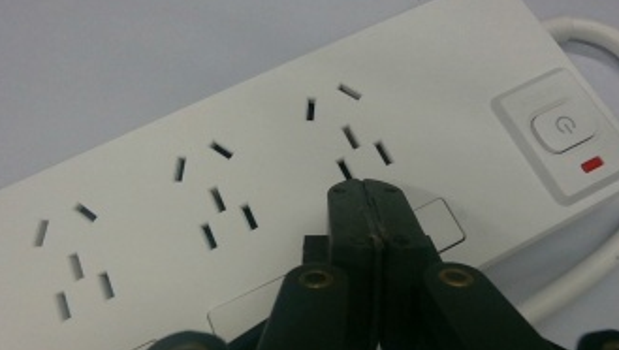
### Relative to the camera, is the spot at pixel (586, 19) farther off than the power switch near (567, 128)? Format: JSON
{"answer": true}

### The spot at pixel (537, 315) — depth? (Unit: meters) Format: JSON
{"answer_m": 0.114}

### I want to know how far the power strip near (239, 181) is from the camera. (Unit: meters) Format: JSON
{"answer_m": 0.123}

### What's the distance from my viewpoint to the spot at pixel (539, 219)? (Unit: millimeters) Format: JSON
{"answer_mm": 112}

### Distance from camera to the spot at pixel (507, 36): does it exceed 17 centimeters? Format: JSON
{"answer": false}

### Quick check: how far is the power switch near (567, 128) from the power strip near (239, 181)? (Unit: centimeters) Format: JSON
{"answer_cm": 9.8}

